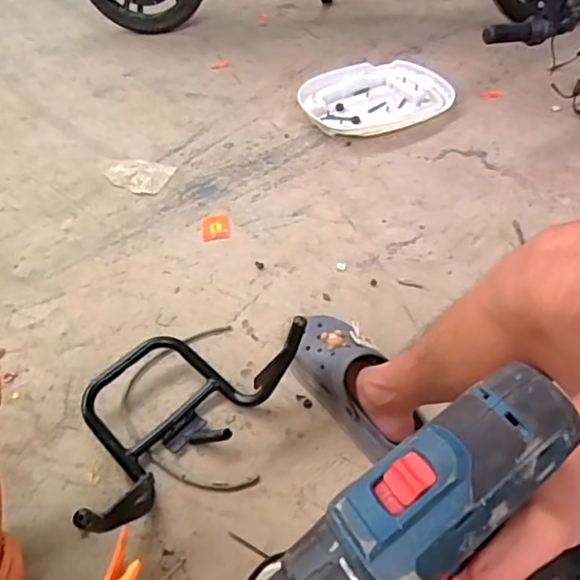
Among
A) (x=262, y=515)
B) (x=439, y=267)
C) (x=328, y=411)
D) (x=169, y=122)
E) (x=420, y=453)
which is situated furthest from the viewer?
(x=169, y=122)

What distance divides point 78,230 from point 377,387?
2.229 feet

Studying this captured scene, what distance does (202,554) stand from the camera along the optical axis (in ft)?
2.244

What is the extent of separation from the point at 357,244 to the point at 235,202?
0.863 feet

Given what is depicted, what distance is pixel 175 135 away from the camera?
4.208 ft

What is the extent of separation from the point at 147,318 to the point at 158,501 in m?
0.307

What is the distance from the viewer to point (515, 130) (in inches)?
48.74

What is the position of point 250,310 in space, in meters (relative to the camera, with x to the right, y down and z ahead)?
(-0.064, 0.033, 0.933)

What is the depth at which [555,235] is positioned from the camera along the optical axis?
0.414 m

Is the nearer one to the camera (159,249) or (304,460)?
(304,460)

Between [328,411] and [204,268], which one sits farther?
[204,268]

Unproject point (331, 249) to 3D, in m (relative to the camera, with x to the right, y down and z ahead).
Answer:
(0.074, -0.072, 1.013)

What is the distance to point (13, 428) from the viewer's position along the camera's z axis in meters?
0.810

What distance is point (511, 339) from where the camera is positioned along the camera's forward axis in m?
0.461

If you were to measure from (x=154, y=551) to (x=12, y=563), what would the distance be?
0.214 meters

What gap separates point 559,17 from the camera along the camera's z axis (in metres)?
1.140

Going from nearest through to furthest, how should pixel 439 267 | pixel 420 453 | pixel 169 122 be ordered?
pixel 420 453
pixel 439 267
pixel 169 122

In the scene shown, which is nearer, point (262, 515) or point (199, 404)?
point (262, 515)

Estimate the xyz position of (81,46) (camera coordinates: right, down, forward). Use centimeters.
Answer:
(-58.9, -68.9, 160.6)

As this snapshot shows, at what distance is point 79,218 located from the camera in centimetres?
111.4

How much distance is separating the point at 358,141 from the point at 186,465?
30.92 inches

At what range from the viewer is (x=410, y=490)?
228 mm

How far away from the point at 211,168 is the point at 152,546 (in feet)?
2.477
